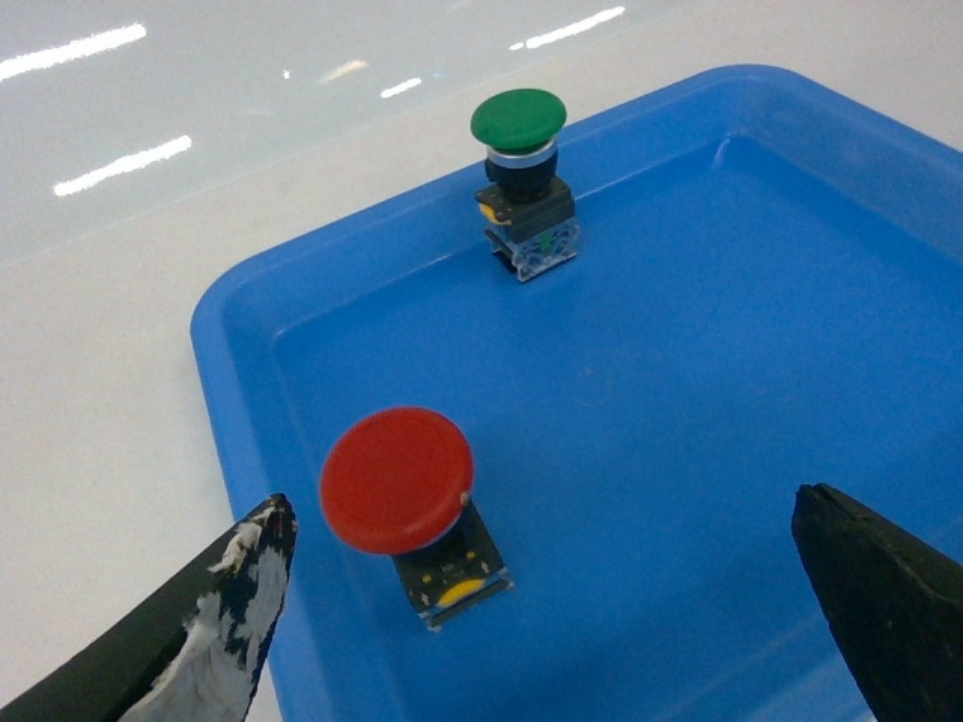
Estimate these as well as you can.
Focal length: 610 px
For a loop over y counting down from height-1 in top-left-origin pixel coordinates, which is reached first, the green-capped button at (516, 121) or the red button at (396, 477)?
the red button
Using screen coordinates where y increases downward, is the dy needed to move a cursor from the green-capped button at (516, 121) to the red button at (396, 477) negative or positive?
positive
